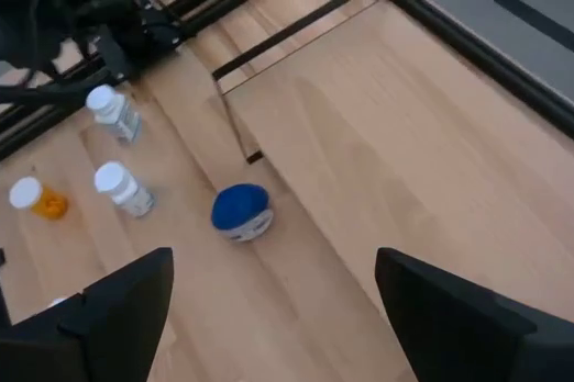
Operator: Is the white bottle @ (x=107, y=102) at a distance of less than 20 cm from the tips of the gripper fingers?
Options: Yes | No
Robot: No
